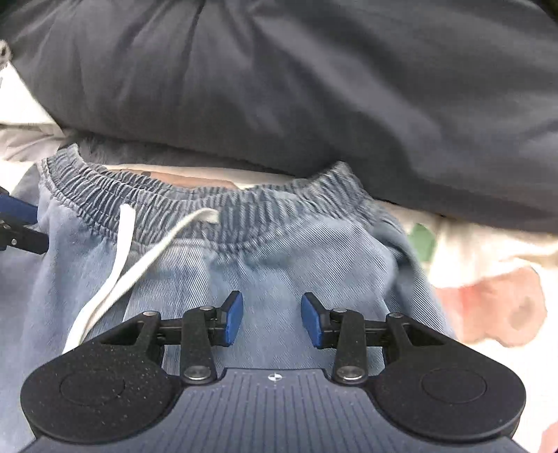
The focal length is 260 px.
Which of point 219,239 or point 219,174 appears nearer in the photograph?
point 219,239

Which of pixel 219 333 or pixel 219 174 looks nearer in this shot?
pixel 219 333

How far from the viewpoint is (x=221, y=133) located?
21.5cm

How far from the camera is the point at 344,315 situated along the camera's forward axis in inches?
3.34

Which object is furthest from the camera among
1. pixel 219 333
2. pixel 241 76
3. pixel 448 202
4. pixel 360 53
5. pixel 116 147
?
pixel 116 147

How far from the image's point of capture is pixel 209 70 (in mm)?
172

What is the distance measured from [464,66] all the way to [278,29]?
0.142 meters

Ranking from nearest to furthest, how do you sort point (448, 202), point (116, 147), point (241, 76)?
point (241, 76) → point (448, 202) → point (116, 147)

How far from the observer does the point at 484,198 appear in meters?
0.177

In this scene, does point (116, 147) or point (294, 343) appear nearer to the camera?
point (294, 343)

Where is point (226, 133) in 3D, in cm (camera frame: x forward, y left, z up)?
(21.5, 4.3, 8.7)

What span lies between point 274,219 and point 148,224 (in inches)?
2.88

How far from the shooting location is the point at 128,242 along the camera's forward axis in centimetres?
12.7

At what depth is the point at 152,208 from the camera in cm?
14.2

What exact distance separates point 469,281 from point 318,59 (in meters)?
0.219

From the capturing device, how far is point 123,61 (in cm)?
16.6

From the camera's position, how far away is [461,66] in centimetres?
12.3

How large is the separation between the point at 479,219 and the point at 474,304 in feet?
0.292

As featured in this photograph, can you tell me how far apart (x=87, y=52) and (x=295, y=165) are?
0.246 meters

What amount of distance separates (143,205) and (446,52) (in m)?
0.235

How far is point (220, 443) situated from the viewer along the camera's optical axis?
3.3 cm

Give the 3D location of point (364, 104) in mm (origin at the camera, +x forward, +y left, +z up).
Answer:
(167, -66, 95)

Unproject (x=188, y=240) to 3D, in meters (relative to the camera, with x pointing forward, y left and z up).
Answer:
(0.138, 0.047, -0.004)
